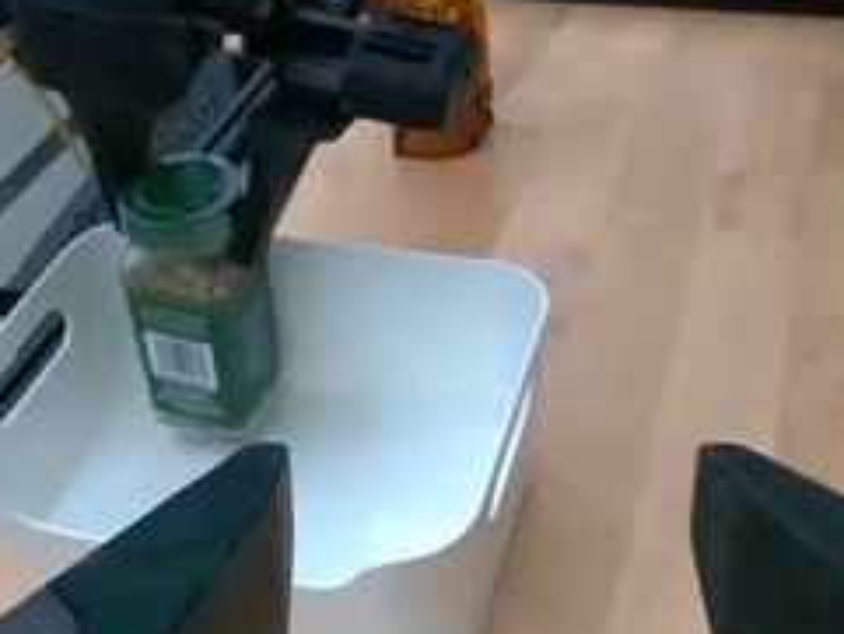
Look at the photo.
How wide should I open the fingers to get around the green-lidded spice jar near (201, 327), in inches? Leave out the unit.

2.1

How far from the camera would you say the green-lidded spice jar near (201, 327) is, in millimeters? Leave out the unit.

423

